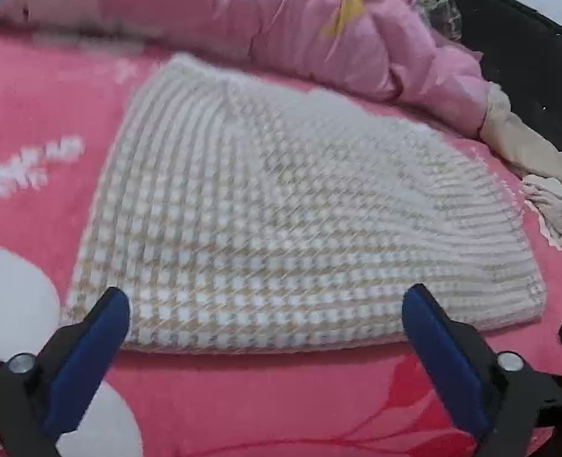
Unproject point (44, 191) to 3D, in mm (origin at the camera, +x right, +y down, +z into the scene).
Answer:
(-185, -26, 235)

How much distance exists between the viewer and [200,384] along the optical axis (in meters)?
0.194

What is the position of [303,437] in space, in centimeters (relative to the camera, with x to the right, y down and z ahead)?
(1.5, 13.0, 19.5)

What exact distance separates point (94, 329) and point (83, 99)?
0.339 meters

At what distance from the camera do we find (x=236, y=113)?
0.339 metres

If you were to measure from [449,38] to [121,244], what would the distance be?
1.474 metres

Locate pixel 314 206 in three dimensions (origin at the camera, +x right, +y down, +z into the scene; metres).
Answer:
(0.026, -0.017, 0.281)

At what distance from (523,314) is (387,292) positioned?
0.658 ft

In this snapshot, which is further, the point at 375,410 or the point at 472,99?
the point at 472,99

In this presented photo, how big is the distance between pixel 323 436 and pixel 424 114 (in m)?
0.651

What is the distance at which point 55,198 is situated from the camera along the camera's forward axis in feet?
0.772

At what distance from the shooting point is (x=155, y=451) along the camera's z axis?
16.0 cm

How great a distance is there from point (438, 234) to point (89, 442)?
326mm

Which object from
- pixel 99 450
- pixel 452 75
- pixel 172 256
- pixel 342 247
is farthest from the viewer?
pixel 452 75

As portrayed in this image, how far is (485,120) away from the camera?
658 millimetres

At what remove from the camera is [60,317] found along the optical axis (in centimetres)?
18.1

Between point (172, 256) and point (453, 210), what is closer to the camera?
point (172, 256)

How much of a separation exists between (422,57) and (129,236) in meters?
0.588

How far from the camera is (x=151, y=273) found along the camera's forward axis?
211 mm

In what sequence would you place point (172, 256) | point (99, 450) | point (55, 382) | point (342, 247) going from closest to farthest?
point (55, 382)
point (99, 450)
point (172, 256)
point (342, 247)

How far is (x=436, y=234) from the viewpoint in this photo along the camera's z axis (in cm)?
32.0

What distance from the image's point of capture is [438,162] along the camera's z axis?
0.414 m

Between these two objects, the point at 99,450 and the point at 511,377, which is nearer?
the point at 511,377
